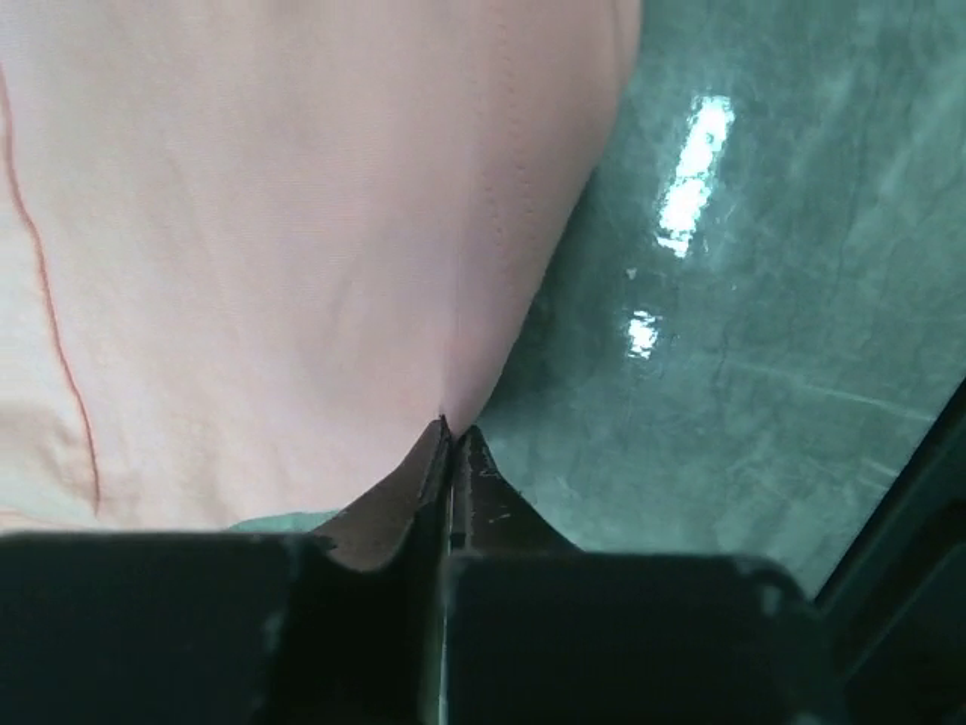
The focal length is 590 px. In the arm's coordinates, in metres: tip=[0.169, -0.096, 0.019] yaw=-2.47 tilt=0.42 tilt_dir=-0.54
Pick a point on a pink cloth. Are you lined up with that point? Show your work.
Pink cloth: pixel (283, 212)
Going straight down, the gripper lands at: (465, 412)
Error right in the image: about -0.044 m
Error up in the image: about 0.053 m
Image right, in the arm's axes = (cos(yaw), sin(yaw)) = (cos(-2.47), sin(-2.47)) = (-0.783, -0.622)
Image up, in the arm's axes = (-sin(yaw), cos(yaw)) = (0.622, -0.783)
Move = error right * image right + error up * image up = -0.044 * (-0.783, -0.622) + 0.053 * (0.622, -0.783) = (0.067, -0.014) m
Target = tip + move = (0.169, -0.096) + (0.067, -0.014) = (0.236, -0.110) m
Distance to move = sqrt(0.067^2 + (-0.014)^2) = 0.068 m
Lined up (within 0.02 m)? 0.068 >= 0.02, so no
